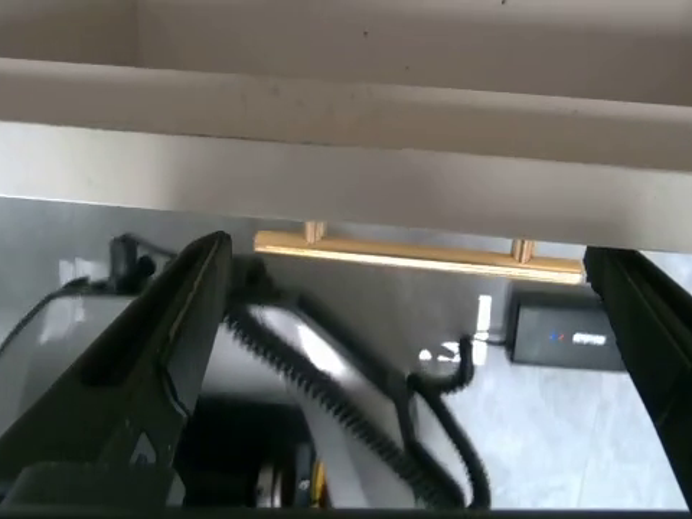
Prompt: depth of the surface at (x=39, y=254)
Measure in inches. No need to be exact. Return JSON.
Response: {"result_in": 30}

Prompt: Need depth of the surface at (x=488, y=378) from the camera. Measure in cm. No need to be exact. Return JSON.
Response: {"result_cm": 72}

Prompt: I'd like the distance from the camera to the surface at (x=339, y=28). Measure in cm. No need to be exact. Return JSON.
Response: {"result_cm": 28}

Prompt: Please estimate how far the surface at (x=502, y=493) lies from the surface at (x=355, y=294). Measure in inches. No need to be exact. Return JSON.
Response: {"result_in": 17}

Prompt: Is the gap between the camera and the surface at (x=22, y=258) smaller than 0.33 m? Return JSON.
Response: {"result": false}

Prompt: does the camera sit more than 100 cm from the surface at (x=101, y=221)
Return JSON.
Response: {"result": false}

